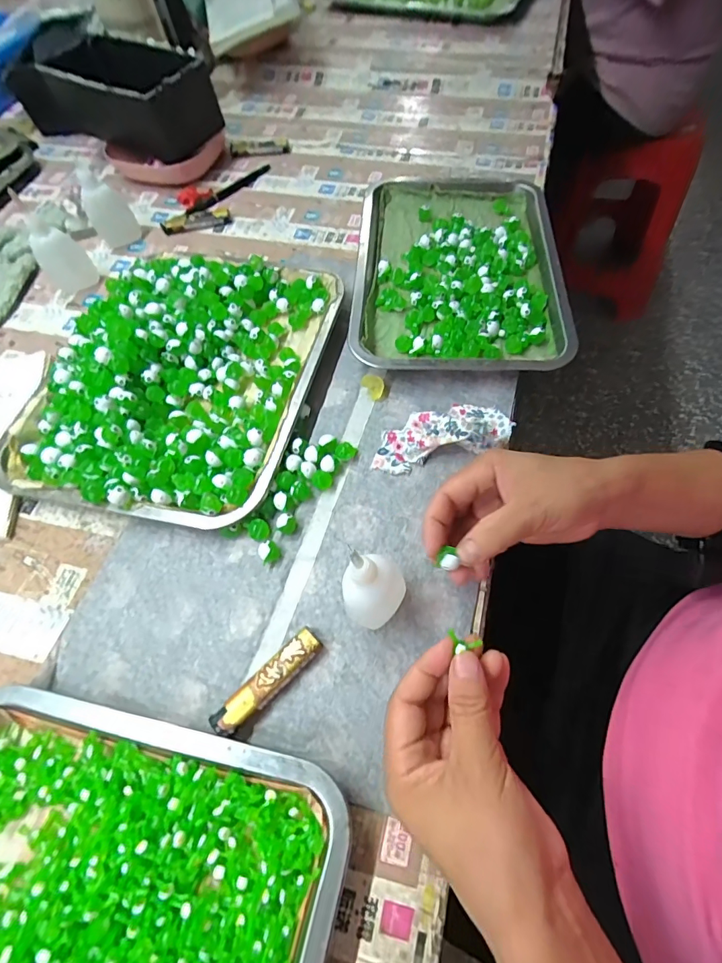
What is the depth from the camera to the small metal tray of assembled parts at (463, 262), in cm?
47.2
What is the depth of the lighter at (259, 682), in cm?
29.3
